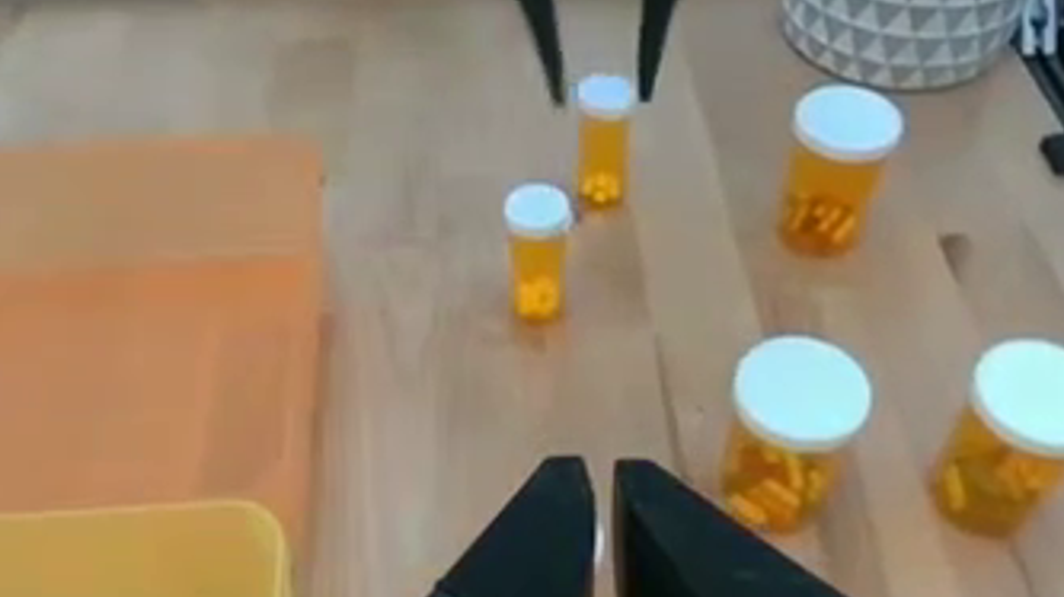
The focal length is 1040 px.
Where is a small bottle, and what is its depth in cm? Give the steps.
Position in the image: (803, 384)
Edge pixels: (734, 427), (849, 440)
Span in the image = √((849 - 734)² + (440 - 427)²) = 116 px
Physical span ≈ 3.7 cm
Depth = focal length × physical span / span in the image = 1040 × 3.7 / 116 = 33.2 cm
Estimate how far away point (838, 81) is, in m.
0.559
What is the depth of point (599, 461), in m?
0.406
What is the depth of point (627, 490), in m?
0.100
